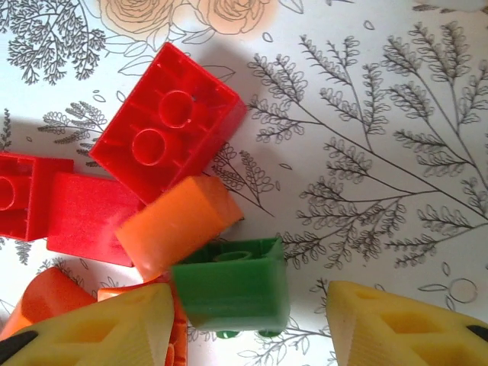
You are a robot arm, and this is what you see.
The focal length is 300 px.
If this photo were flipped upside down, would the small green lego at pixel <232, 293> appear above the orange brick at pixel <179, 224>?
yes
In a top-to-bottom list of what's in the photo, would the orange brick at pixel <179, 224> be placed ahead of the small green lego at pixel <232, 293>?
yes
